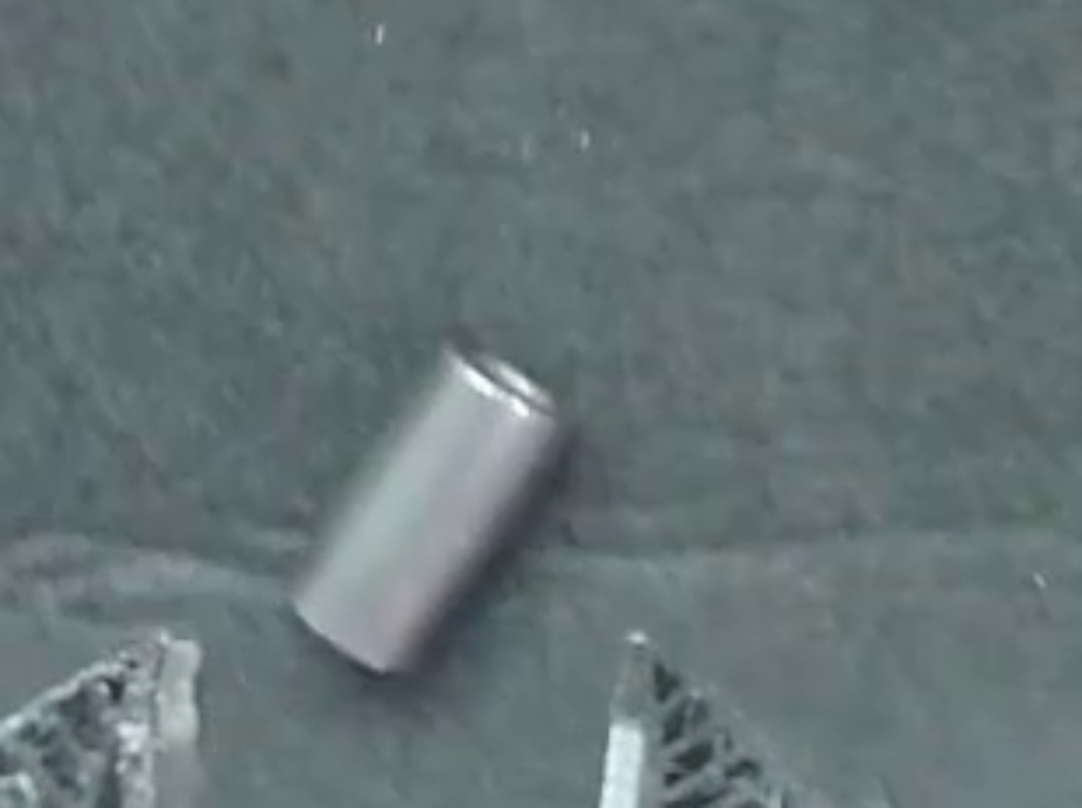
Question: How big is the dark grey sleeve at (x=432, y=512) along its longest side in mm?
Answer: The span of the dark grey sleeve at (x=432, y=512) along its longest direction is 37 millimetres.

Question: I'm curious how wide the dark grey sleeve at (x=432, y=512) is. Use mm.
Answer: The dark grey sleeve at (x=432, y=512) measures 18 millimetres across.

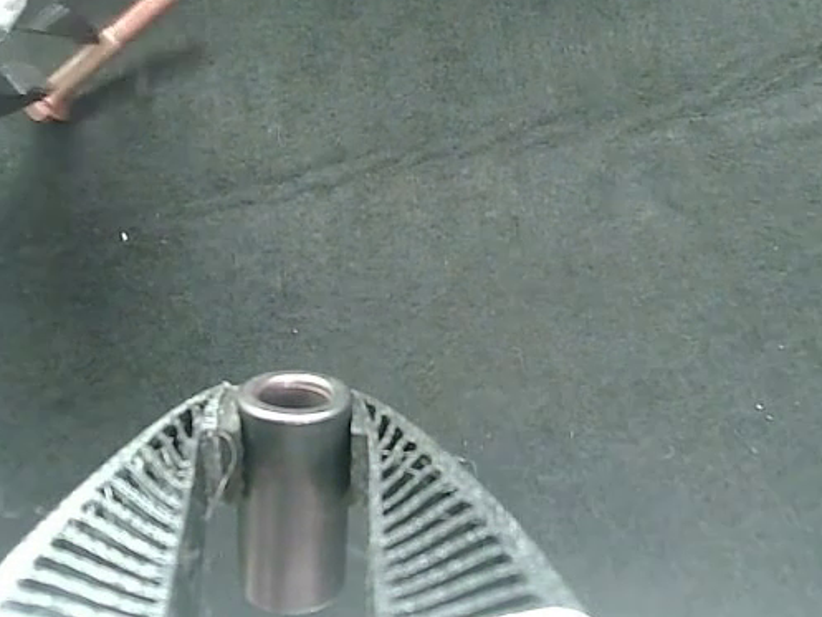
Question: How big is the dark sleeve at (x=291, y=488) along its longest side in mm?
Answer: The span of the dark sleeve at (x=291, y=488) along its longest direction is 42 millimetres.

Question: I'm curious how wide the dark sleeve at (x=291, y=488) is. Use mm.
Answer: The dark sleeve at (x=291, y=488) measures 18 millimetres across.

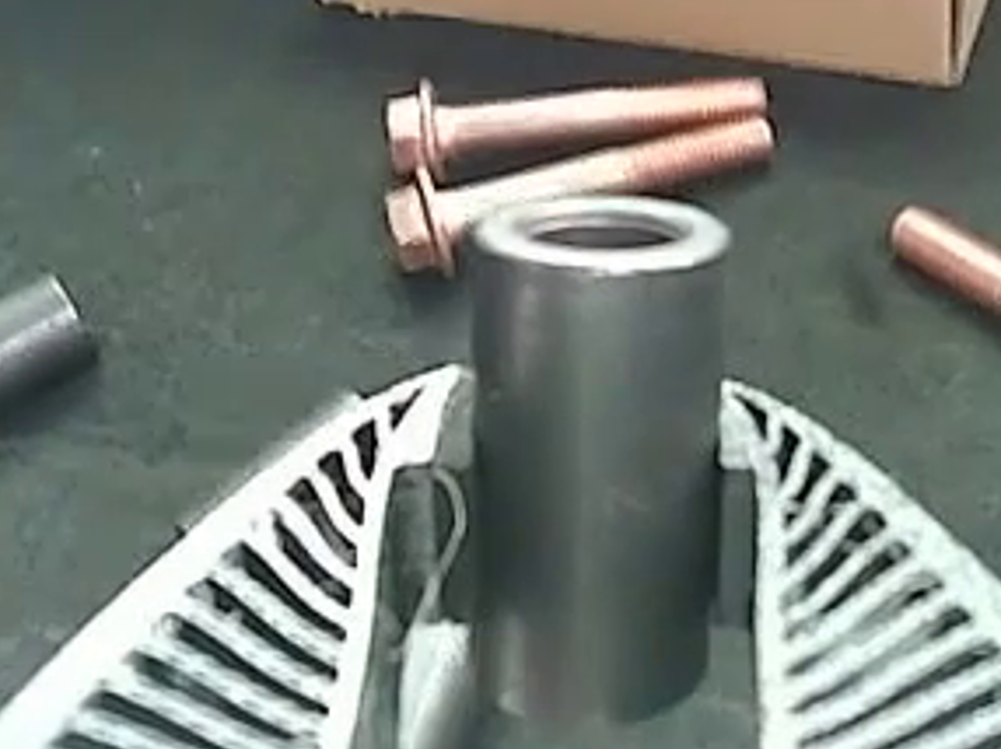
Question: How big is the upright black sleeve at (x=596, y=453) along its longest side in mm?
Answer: The span of the upright black sleeve at (x=596, y=453) along its longest direction is 41 millimetres.

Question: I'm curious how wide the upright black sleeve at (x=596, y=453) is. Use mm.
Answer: The upright black sleeve at (x=596, y=453) measures 19 millimetres across.

